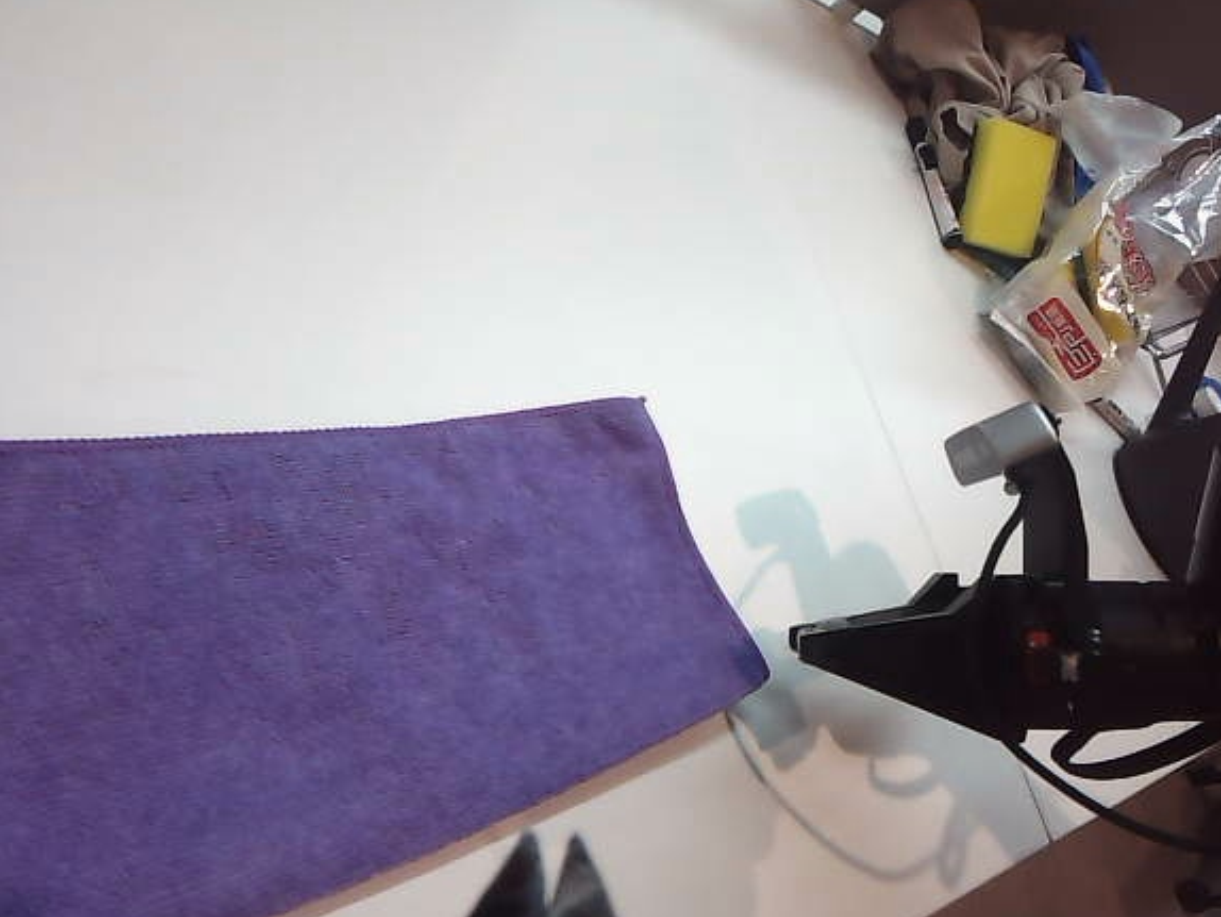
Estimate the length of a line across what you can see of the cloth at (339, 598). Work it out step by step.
True span ≈ 15.5 cm
Edges: (329, 431), (358, 879)
Span in the image = √((358 - 329)² + (879 - 431)²) = 449 px
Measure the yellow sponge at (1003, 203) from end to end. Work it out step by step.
True span ≈ 10.5 cm
Edges: (994, 249), (1019, 124)
Span in the image = √((1019 - 994)² + (249 - 124)²) = 127 px
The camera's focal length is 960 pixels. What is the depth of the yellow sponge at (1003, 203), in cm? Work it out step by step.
Depth = focal length × true span / span in the image = 960 × 10.5 / 127 = 79.4 cm
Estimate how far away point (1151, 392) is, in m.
1.03
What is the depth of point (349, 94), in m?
0.44
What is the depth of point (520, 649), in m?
0.36
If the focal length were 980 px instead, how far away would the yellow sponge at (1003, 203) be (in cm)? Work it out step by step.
Depth = focal length × true span / span in the image = 980 × 10.5 / 127 = 81.0 cm
